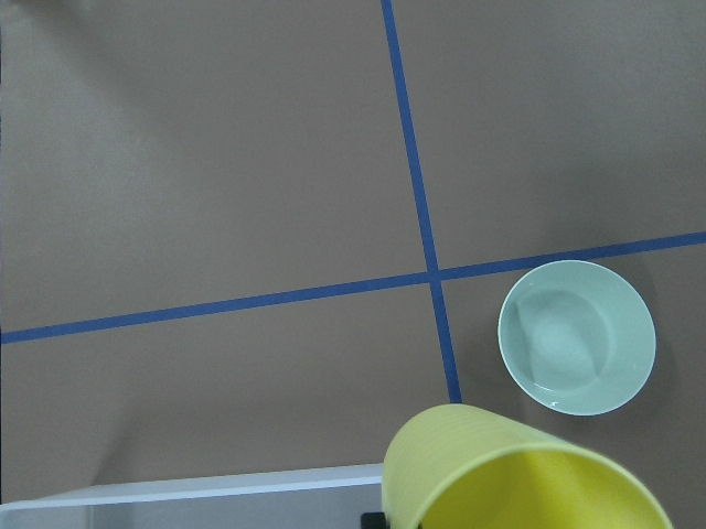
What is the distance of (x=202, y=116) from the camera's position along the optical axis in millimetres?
490

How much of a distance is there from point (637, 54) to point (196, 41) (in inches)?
16.60

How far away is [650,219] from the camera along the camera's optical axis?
44.9cm

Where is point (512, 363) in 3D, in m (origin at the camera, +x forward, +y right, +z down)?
(0.425, 0.132, 0.079)

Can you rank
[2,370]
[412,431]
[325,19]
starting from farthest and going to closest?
1. [325,19]
2. [2,370]
3. [412,431]

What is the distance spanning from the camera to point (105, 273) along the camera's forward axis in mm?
466

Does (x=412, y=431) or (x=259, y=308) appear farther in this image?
(x=259, y=308)

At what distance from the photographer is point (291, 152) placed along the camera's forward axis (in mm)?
478

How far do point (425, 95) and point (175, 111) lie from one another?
23.8 centimetres

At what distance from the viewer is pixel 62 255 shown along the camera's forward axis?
1.547 ft

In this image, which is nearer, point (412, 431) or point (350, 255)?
point (412, 431)

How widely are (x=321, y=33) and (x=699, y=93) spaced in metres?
0.357

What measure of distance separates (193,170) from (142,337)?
0.524 feet

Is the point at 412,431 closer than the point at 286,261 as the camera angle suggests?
Yes

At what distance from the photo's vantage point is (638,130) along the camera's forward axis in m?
0.465

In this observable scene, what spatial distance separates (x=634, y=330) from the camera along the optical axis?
1.320ft

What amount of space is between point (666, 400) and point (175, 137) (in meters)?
0.490

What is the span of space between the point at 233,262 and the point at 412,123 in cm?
20.8

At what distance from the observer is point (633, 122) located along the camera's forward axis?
466 mm

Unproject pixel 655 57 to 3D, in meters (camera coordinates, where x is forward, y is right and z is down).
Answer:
(0.477, 0.282, -0.196)

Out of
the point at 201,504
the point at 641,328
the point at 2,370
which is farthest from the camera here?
the point at 2,370

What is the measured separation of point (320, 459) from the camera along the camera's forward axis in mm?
426

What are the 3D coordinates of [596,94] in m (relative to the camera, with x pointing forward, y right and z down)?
(0.473, 0.224, -0.160)
